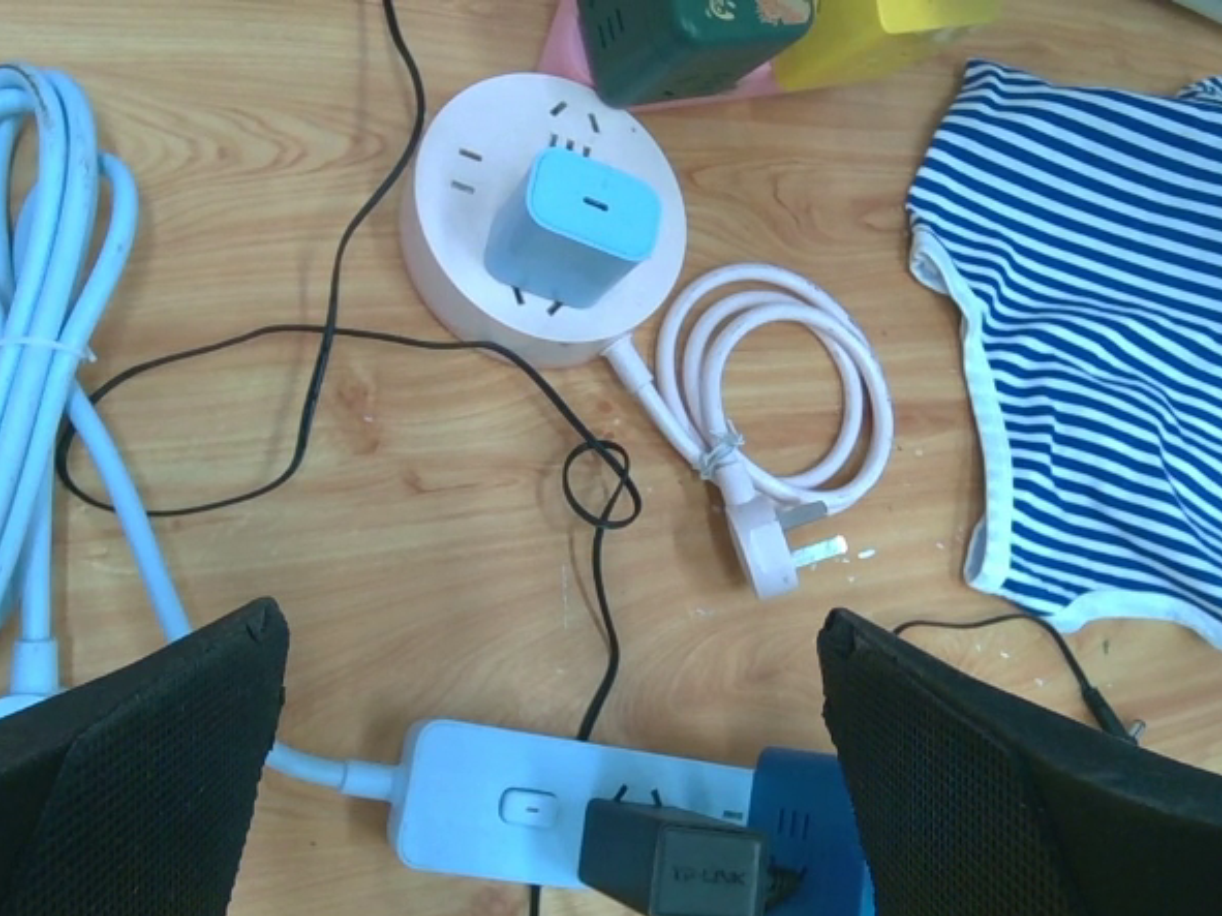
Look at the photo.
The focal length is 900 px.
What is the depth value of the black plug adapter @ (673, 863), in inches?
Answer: 9.1
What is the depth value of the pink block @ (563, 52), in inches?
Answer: 12.8
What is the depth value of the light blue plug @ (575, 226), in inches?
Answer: 10.3
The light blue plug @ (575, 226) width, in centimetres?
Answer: 4.5
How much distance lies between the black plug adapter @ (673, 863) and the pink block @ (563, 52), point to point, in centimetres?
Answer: 27.6
